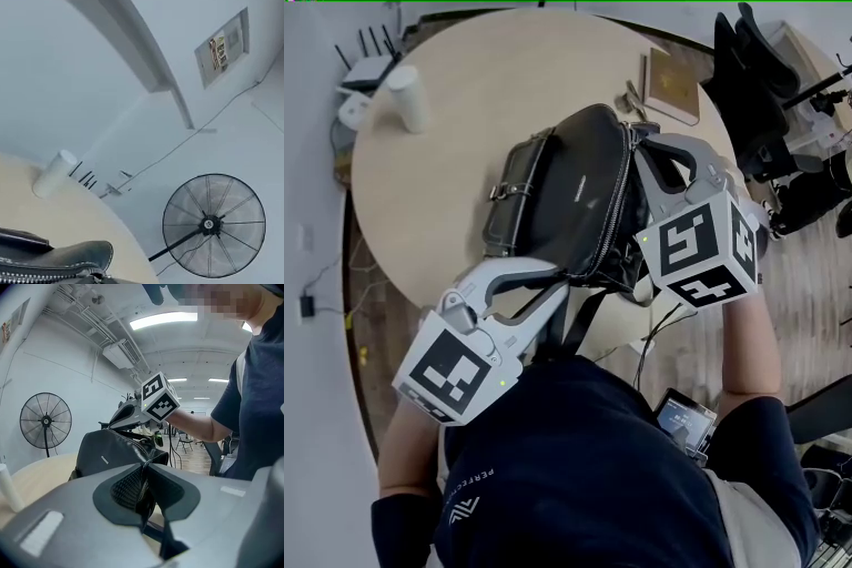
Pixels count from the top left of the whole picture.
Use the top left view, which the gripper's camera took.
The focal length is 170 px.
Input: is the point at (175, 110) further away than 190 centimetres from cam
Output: No
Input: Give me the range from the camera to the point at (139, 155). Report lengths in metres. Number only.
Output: 1.61
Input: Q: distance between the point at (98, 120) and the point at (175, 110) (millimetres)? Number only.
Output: 642
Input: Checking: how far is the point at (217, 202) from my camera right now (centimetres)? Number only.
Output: 119
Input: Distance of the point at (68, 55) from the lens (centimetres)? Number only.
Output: 79
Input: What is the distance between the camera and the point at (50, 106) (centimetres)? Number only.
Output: 89
